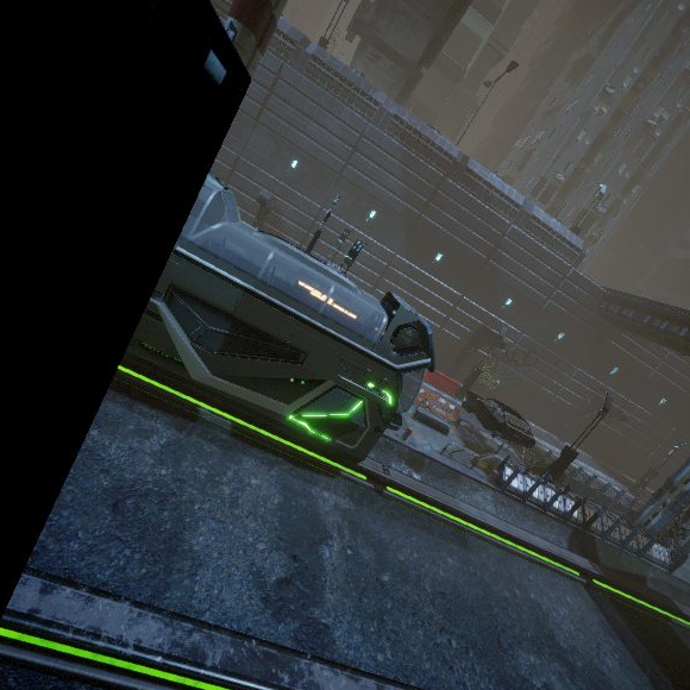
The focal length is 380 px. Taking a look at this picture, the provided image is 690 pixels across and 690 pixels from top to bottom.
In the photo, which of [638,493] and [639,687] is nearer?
[639,687]

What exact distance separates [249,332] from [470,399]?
14431mm

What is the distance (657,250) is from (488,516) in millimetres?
58449

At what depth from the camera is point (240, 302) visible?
31.5ft

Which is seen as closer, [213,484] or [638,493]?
[213,484]

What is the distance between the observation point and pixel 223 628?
6.17 metres

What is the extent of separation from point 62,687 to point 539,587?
1384cm

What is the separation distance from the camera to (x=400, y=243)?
87.4 ft

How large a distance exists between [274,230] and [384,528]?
2027 cm

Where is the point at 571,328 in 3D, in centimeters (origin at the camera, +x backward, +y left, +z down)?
(-2969, -1800, -130)

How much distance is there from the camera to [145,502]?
818cm

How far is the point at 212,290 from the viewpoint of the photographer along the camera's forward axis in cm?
945

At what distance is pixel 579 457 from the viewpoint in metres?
30.7

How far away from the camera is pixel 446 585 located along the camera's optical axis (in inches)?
428

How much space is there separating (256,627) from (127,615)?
251cm

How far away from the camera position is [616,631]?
13.5 meters

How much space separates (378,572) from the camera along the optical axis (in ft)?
32.6

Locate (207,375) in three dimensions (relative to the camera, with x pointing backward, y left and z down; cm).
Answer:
(-1022, 363, 79)

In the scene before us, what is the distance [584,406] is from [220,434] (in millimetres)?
31315

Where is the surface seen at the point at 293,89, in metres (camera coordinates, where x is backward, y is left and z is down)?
(-22.95, 3.16, -15.63)

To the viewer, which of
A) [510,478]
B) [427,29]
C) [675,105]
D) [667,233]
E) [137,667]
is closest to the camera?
[137,667]

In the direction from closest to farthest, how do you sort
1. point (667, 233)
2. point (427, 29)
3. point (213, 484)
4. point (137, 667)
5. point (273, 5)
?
1. point (137, 667)
2. point (213, 484)
3. point (273, 5)
4. point (427, 29)
5. point (667, 233)

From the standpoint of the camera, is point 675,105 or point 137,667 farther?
point 675,105
